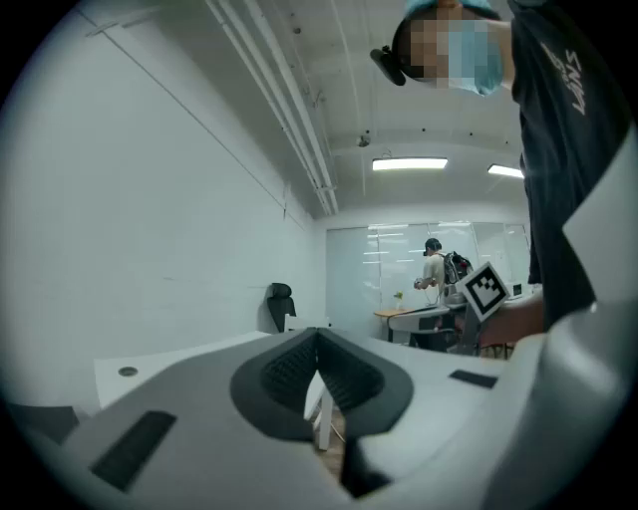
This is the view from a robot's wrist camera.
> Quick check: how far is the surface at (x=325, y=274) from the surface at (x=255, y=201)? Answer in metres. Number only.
2.01
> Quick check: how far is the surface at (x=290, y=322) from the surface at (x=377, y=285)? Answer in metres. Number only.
2.10
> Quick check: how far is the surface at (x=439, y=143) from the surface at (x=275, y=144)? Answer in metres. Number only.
2.84
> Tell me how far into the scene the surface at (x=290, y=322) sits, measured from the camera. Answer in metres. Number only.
1.15
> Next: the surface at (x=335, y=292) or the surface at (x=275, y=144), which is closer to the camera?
surface at (x=275, y=144)
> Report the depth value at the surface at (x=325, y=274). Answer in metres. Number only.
3.02
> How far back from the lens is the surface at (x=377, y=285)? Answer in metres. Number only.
2.74
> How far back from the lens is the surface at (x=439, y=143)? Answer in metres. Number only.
1.90
